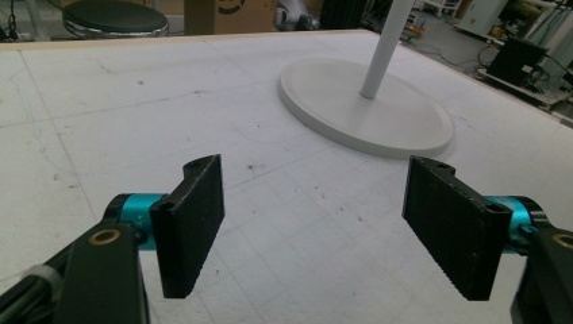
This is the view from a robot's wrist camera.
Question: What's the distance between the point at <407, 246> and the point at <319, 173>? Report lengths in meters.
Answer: 0.085

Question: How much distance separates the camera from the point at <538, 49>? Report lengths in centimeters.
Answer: 211.9

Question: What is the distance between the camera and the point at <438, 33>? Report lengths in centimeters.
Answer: 347.8

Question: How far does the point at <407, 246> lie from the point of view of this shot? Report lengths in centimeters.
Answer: 20.0

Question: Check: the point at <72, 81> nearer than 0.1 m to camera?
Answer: no

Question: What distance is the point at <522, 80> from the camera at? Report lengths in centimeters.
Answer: 223.1

